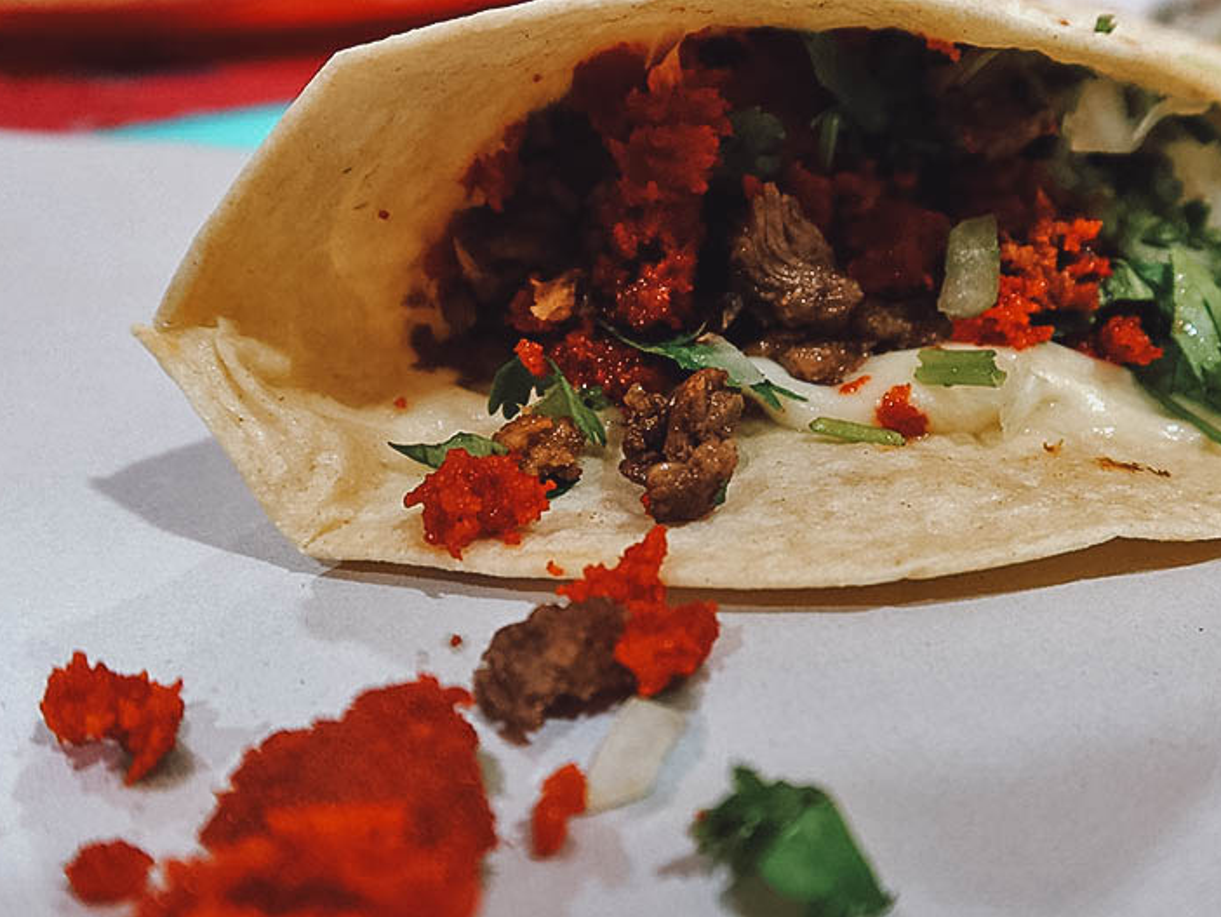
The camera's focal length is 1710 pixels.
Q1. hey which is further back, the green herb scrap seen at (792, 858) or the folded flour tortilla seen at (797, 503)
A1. the folded flour tortilla

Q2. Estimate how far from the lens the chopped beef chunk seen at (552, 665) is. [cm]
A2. 16.3cm

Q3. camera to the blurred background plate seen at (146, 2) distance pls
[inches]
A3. 15.8in

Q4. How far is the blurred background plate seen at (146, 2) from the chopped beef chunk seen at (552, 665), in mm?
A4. 298mm

